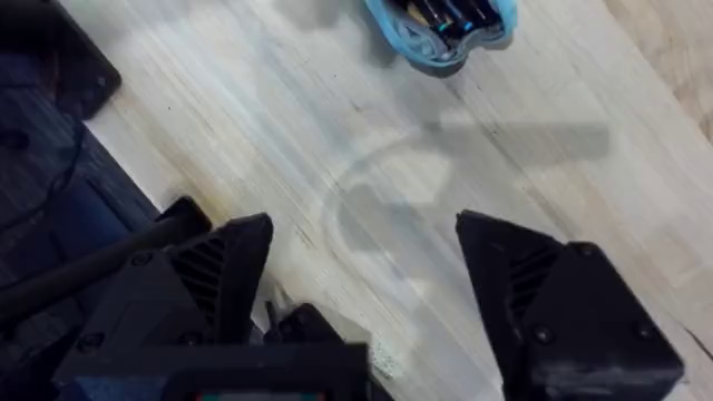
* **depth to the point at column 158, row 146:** 42.7 centimetres.
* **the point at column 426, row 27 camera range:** 32.1 centimetres.
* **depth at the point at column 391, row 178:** 39.2 centimetres.
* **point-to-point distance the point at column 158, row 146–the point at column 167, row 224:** 9.0 centimetres.
